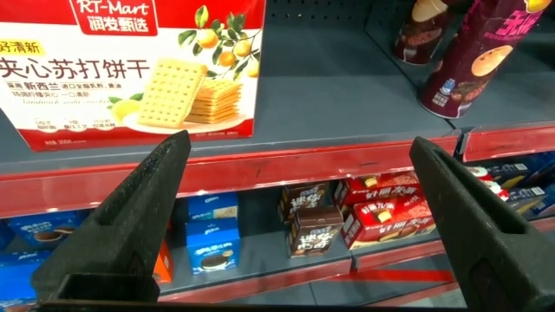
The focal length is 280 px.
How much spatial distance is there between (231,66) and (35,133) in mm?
197

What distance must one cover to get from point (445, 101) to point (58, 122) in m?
0.456

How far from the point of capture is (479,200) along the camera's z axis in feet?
0.293

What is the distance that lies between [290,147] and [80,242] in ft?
0.892

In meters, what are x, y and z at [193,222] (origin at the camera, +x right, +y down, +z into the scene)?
(-0.166, 0.125, 0.565)

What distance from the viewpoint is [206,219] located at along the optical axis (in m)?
0.579

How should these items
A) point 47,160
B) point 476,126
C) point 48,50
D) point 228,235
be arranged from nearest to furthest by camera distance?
point 48,50
point 47,160
point 476,126
point 228,235

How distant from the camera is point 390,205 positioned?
675mm

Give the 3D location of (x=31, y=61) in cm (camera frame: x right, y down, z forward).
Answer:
(-19.6, -7.8, 22.4)

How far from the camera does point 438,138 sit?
0.385 m

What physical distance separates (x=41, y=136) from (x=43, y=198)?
63 millimetres

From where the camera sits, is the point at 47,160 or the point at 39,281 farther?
the point at 47,160

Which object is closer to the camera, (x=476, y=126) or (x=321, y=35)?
(x=476, y=126)

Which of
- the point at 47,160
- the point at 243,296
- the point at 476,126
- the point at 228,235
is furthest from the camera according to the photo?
the point at 243,296

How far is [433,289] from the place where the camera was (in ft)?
3.480

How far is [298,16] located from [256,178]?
0.333 meters

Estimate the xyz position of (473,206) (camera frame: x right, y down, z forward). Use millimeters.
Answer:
(61, 14, 87)

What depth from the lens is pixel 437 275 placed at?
1078mm

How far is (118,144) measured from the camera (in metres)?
0.295

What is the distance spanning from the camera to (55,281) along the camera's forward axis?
64mm

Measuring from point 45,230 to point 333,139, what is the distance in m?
0.624

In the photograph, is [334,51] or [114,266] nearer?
[114,266]

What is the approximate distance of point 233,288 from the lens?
2.067 ft
